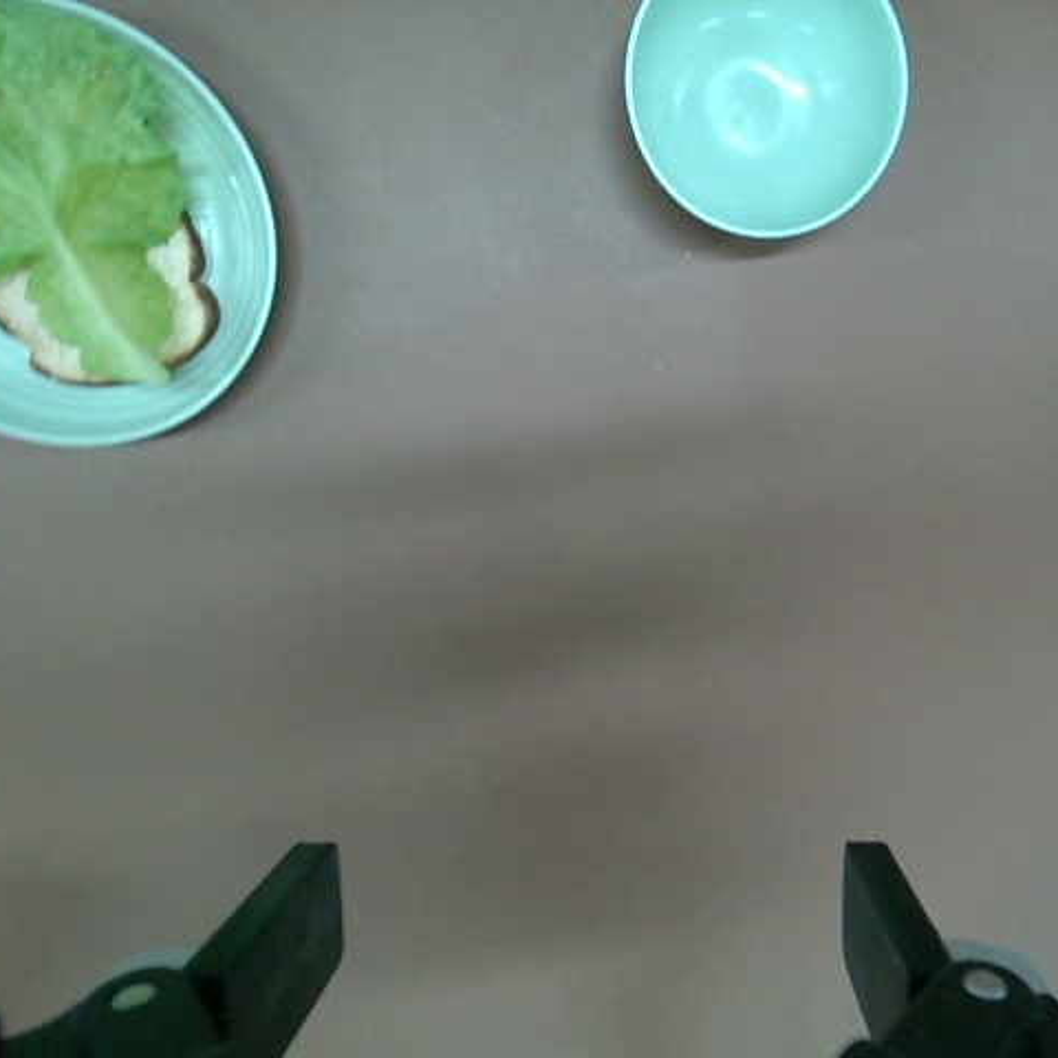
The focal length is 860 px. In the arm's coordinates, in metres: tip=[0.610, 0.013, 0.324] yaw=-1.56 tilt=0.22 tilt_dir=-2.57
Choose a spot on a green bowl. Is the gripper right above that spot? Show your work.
Green bowl: pixel (765, 104)
Going straight down, the gripper lands at: (558, 491)
Offset right in the image ~ 0.116 m
Offset up in the image ~ 0.199 m
Image right, in the arm's axes = (cos(yaw), sin(yaw)) = (cos(-1.56), sin(-1.56)) = (0.011, -1.000)
Image up, in the arm's axes = (-sin(yaw), cos(yaw)) = (1.000, 0.011)
Move = offset right * image right + offset up * image up = 0.116 * (0.011, -1.000) + 0.199 * (1.000, 0.011) = (0.200, -0.114) m
Goal = tip + move = (0.610, 0.013) + (0.200, -0.114) = (0.810, -0.101) m
Length of the move = sqrt(0.200**2 + (-0.114)**2) = 0.230 m
Lined up (within 0.02 m)? 0.230 >= 0.02, so no
